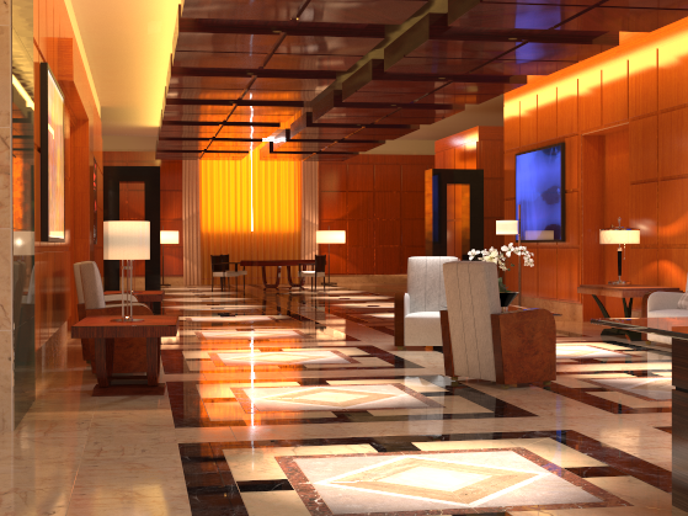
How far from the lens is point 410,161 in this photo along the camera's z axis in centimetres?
3185

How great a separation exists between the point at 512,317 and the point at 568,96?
8354 millimetres

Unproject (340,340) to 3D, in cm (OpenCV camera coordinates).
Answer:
(-4, 95, 1253)

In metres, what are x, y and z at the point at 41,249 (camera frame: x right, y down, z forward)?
(-2.53, -0.07, 9.08)

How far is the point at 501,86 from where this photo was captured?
15.1 m

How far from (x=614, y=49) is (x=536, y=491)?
1057cm

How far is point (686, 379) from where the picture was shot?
4442mm

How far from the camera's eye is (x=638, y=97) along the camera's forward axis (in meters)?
13.6

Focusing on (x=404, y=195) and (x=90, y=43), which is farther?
(x=404, y=195)

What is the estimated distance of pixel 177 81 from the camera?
47.6 feet

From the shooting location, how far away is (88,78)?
59.7 ft

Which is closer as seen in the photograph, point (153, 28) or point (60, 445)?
point (60, 445)

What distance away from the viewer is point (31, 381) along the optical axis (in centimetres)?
743

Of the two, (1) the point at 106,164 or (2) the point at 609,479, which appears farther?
(1) the point at 106,164

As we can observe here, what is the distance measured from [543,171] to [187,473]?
1227 centimetres

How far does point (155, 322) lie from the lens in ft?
26.1

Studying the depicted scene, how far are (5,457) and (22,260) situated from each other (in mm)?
1679

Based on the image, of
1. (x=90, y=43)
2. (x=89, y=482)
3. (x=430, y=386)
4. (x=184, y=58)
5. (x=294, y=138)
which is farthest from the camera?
(x=294, y=138)

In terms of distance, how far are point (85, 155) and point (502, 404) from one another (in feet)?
27.4

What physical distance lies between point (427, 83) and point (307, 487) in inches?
413

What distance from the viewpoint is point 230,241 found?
30.8 meters

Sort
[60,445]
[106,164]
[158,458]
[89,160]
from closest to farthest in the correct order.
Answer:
1. [158,458]
2. [60,445]
3. [89,160]
4. [106,164]

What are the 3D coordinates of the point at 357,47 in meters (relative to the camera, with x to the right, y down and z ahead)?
(0.15, -2.33, 12.07)
